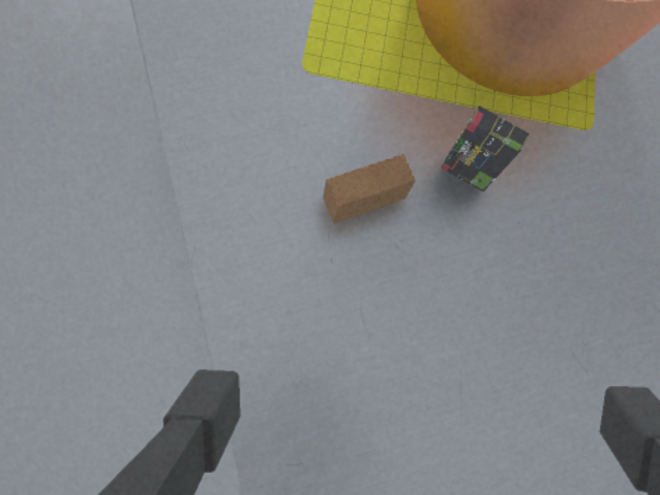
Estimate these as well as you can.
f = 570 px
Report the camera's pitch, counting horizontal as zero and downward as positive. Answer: 74°
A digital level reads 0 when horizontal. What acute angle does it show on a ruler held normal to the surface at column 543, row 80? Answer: 9°
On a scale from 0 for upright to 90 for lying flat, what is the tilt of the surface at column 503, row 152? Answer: 0°
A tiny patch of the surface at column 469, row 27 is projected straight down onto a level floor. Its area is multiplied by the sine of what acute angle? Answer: 7°
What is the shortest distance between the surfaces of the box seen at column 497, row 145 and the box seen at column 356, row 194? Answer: 3.8 centimetres
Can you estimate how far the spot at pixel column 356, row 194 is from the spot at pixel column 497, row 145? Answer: 10.4 centimetres
